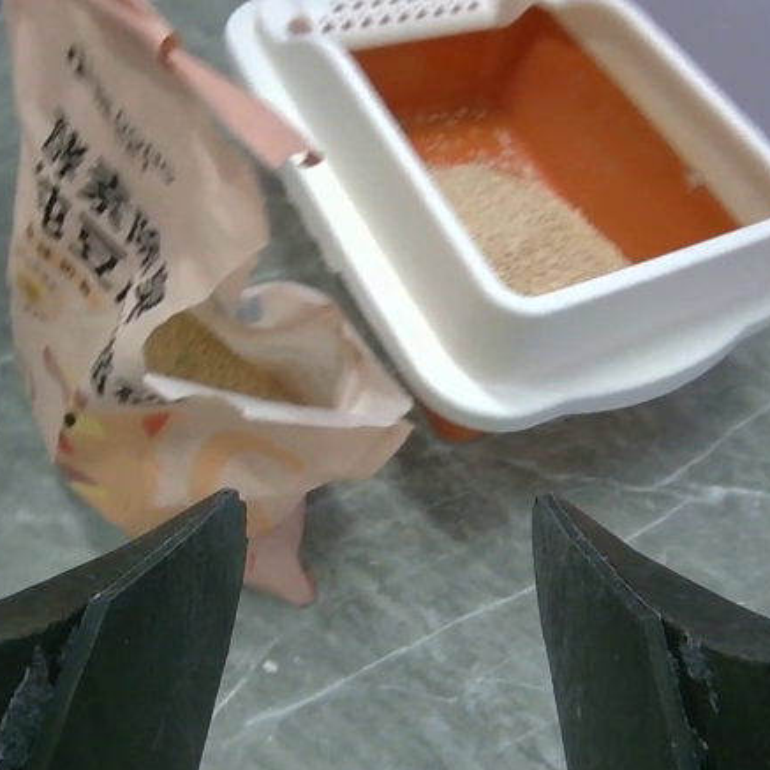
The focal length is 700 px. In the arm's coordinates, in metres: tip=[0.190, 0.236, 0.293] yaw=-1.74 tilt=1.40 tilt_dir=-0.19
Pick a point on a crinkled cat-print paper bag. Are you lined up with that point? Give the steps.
Crinkled cat-print paper bag: at (141, 228)
Going straight down, the gripper lands at: (337, 700)
Error right in the picture ≈ -0.097 m
Error up in the picture ≈ 0.150 m
Picture right, in the arm's axes = (cos(yaw), sin(yaw)) = (cos(-1.74), sin(-1.74)) = (-0.168, -0.986)
Picture up, in the arm's axes = (-sin(yaw), cos(yaw)) = (0.986, -0.168)
Move = error right * picture right + error up * picture up = -0.097 * (-0.168, -0.986) + 0.150 * (0.986, -0.168) = (0.164, 0.070) m
New position = tip + move = (0.190, 0.236) + (0.164, 0.070) = (0.354, 0.306) m
Distance to move = sqrt(0.164^2 + 0.070^2) = 0.178 m
Lined up (within 0.02 m)? 0.178 >= 0.02, so no
